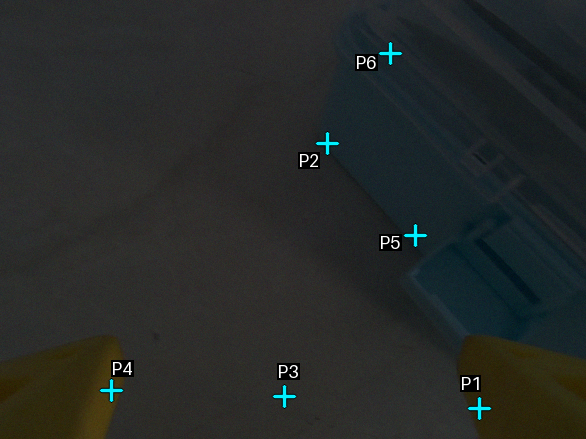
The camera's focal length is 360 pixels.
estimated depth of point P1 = 0.085 m.
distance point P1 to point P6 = 0.138 m.
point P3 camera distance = 0.157 m.
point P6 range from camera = 0.156 m.
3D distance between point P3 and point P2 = 0.139 m.
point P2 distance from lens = 0.216 m.
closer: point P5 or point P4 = Point P4.
